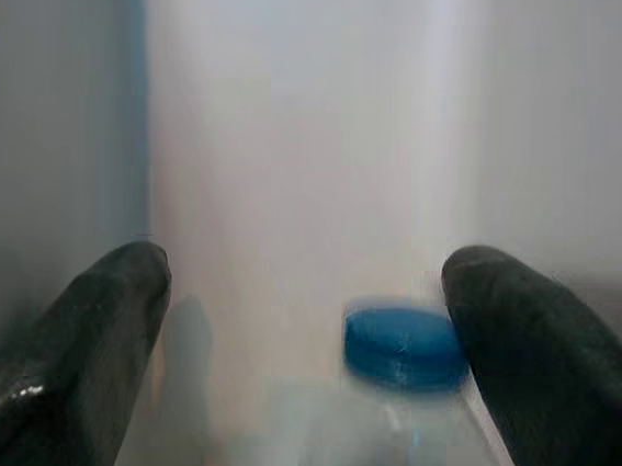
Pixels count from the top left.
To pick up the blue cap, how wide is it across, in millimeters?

24 mm

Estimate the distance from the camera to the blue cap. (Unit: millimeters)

89 mm

